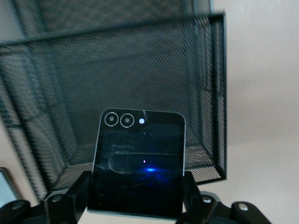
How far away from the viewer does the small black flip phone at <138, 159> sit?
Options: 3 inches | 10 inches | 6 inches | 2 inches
6 inches
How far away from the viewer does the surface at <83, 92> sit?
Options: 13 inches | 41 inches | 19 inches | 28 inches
13 inches
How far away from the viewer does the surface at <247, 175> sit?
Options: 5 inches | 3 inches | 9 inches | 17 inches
17 inches
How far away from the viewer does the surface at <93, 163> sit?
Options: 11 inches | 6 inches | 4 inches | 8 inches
6 inches
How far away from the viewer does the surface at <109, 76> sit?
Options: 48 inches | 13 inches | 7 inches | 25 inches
13 inches
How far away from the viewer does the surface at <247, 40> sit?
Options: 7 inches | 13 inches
13 inches
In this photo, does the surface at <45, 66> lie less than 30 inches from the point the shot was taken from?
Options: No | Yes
Yes
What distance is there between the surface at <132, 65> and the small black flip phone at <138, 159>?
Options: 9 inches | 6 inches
9 inches
